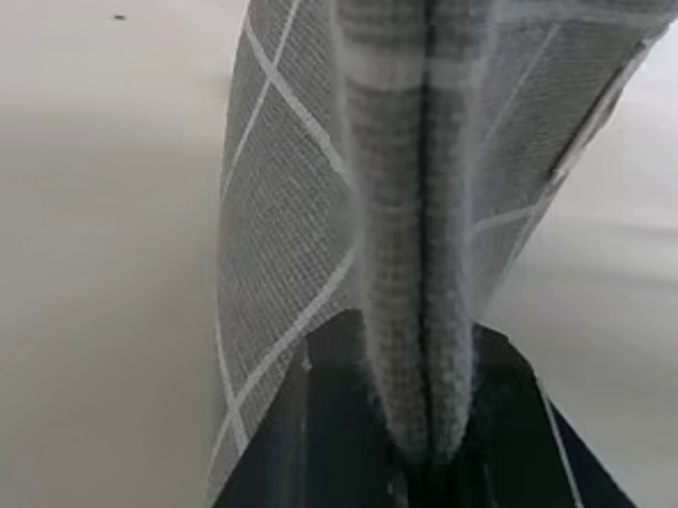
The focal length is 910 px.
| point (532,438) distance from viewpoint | 7 cm. |
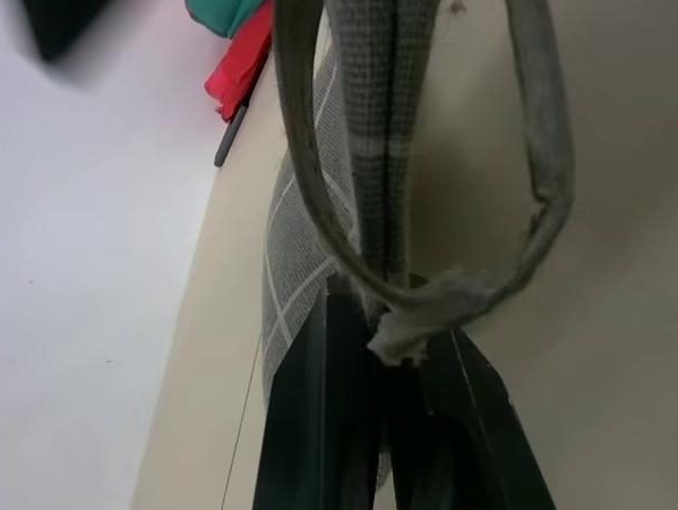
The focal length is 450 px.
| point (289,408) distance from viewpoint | 6 cm. |
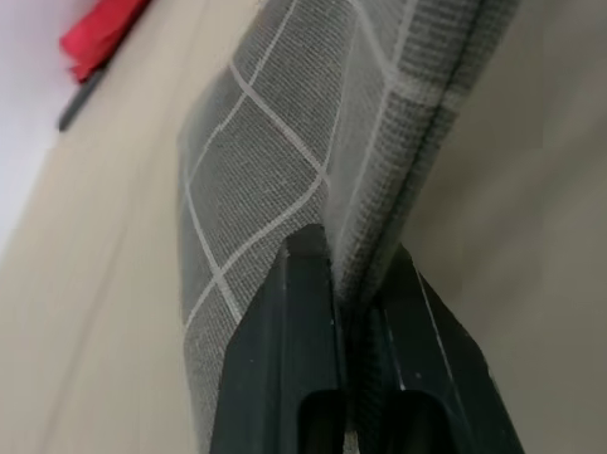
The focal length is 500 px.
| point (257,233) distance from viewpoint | 11 cm. |
